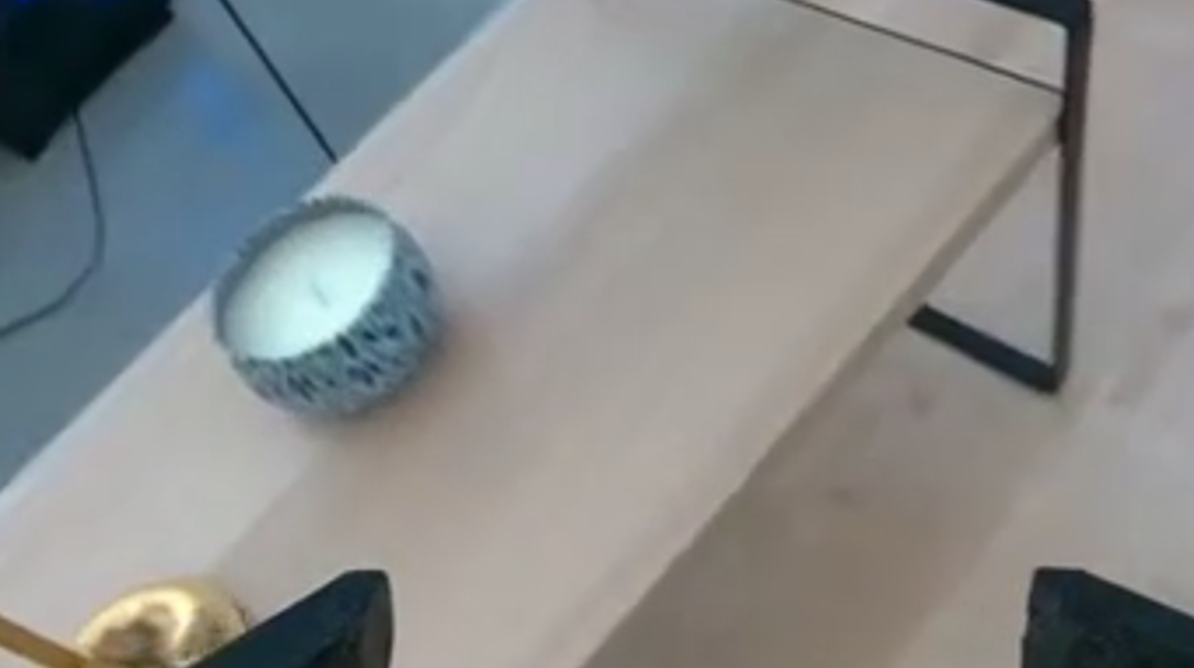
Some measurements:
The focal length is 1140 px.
Edge to edge, how wide is the grey-patterned candle tin? I'd estimate 2.3 inches.
From where this photo was taken, how far away is the grey-patterned candle tin? 12.0 inches, roughly.
